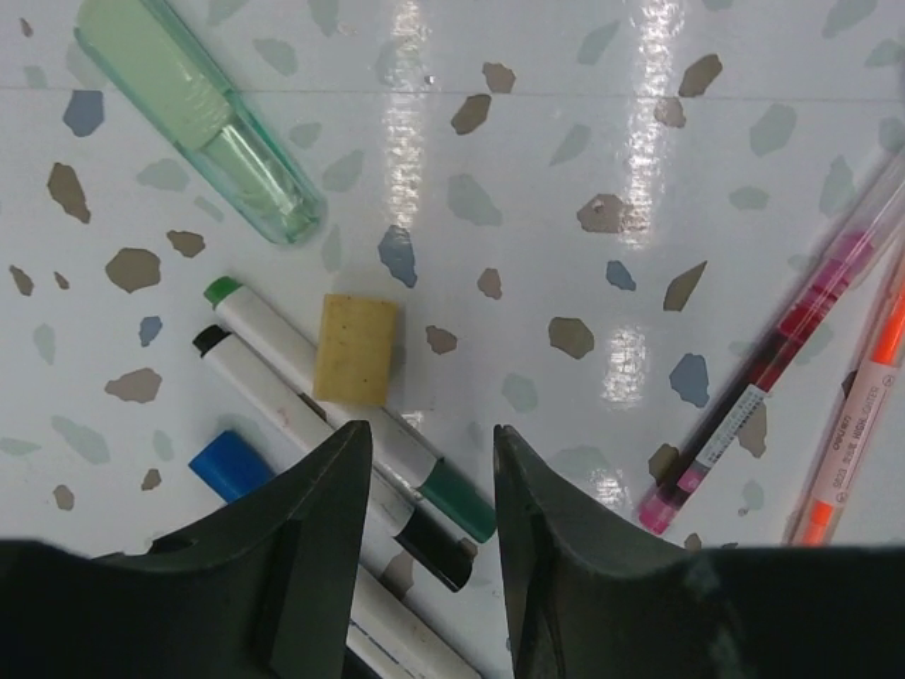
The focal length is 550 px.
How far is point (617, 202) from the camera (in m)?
0.168
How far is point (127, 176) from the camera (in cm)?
17.4
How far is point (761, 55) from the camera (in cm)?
15.6
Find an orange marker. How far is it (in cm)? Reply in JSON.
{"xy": [878, 371], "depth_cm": 16.8}
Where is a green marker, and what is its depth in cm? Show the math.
Position in the image: (139, 43)
Edge pixels: (170, 142), (231, 85)
Span in pixels = sqrt((231 - 170)**2 + (142 - 85)**2) = 83 px
Real span ~ 2.4 cm
Distance from the camera = focal length * real span / span in pixels = 550 * 2.4 / 83 = 15.9 cm
